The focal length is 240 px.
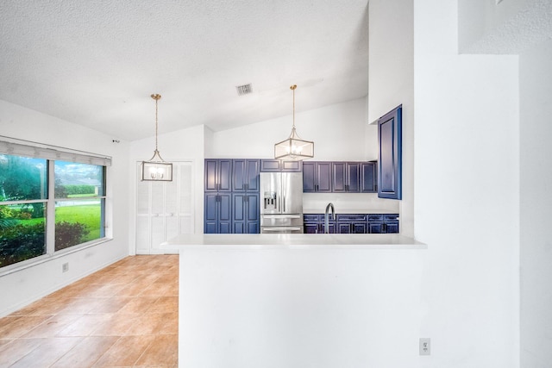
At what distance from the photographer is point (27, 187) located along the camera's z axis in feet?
9.79

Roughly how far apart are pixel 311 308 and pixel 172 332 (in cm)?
154

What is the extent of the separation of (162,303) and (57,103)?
2.68 m

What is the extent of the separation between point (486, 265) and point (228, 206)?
12.8 ft

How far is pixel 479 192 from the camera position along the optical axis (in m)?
1.58

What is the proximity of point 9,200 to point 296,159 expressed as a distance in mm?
3499

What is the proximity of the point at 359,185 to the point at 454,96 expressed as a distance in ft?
11.3

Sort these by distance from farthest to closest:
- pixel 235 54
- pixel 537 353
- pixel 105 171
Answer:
pixel 105 171 > pixel 235 54 > pixel 537 353

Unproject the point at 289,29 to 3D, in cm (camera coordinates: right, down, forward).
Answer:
(13, -155, 243)

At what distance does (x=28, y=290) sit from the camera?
2.86 m

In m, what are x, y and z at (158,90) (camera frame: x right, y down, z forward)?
(-1.48, -1.18, 3.03)

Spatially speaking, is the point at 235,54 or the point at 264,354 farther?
the point at 235,54

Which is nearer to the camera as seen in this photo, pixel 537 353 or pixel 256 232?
pixel 537 353

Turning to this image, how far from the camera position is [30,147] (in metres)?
2.94

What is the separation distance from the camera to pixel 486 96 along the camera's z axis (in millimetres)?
1587

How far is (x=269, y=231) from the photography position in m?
4.47

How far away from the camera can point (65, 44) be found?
1.93 meters

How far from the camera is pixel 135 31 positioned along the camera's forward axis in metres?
1.96

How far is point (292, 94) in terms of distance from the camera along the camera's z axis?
4219 millimetres

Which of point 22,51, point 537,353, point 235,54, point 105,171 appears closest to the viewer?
point 537,353

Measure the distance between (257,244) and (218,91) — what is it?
8.73ft

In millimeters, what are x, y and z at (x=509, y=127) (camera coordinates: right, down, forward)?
(1526, -372, 1582)

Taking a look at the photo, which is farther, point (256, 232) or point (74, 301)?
point (256, 232)
